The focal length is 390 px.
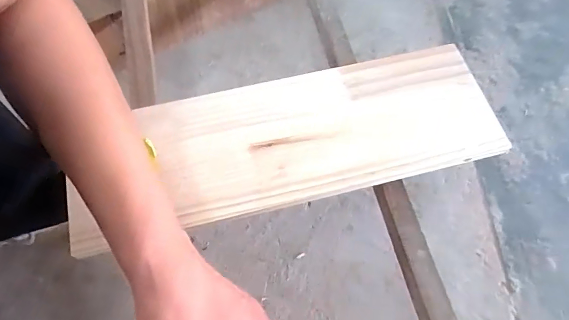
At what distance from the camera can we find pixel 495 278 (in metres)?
0.497

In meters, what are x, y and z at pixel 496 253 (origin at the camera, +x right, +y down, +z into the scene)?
(0.270, 0.120, 0.511)

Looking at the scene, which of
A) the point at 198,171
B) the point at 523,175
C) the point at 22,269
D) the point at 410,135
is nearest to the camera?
the point at 198,171

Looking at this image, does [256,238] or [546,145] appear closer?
[256,238]

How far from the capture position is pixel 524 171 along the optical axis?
0.568m

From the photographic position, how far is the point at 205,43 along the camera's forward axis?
0.567 metres

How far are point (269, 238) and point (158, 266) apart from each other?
0.282 meters

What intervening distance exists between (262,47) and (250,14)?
0.211ft

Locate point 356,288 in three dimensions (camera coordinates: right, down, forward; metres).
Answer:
(0.086, 0.154, 0.470)

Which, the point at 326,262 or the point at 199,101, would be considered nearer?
the point at 199,101

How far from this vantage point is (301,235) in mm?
485

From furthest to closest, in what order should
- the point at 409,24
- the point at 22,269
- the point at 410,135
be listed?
the point at 409,24 > the point at 22,269 > the point at 410,135

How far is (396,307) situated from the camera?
46.4cm

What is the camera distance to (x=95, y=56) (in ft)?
0.797

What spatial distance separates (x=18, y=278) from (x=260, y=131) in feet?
1.123

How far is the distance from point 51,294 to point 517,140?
0.649 metres

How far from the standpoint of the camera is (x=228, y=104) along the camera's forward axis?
361 millimetres

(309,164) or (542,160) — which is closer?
(309,164)

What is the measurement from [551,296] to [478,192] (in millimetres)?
145

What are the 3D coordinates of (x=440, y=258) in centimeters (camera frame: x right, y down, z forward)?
(19.5, 12.3, 49.7)

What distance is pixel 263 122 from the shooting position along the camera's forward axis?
355 mm

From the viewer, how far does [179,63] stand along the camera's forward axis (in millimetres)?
552

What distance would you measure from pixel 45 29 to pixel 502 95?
62.7 cm
